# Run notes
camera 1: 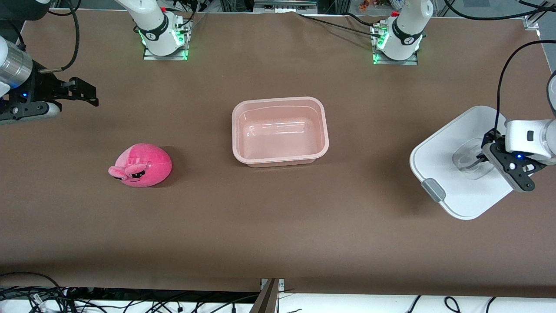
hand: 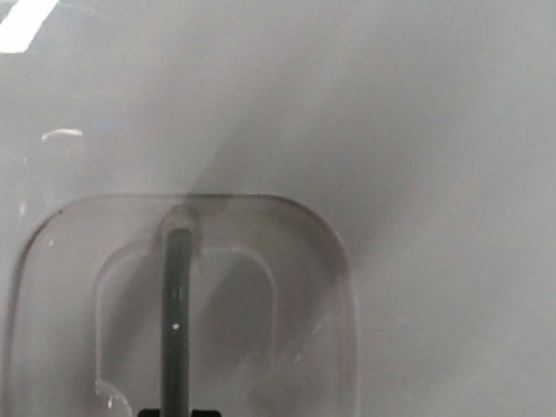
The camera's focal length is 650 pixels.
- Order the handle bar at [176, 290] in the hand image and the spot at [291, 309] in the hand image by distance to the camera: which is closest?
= handle bar at [176, 290] in the hand image
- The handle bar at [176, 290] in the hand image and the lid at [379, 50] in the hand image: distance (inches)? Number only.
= 3.6
